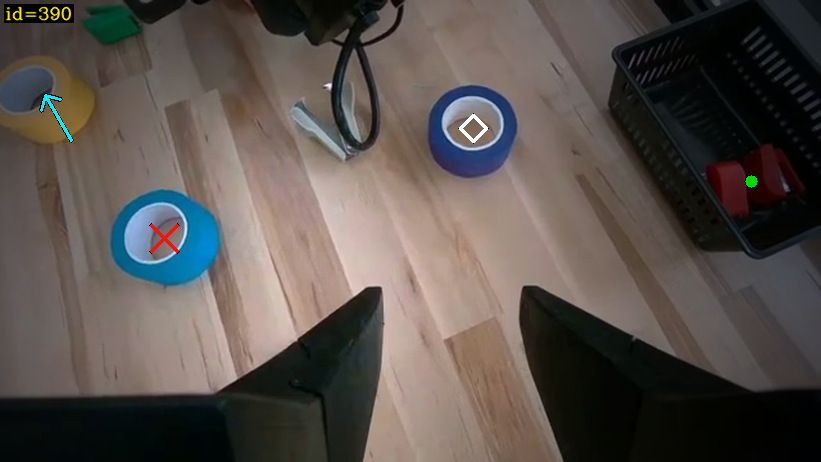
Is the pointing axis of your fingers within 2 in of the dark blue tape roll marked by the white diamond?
Yes
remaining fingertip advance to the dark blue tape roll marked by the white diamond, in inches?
8.9 in
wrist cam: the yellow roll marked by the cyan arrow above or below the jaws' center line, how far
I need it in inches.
Up: 1.6 in
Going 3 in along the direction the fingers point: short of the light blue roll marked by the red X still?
Yes
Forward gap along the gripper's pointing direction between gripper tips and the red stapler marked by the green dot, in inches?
7.2 in
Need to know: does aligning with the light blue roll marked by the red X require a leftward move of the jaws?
Yes
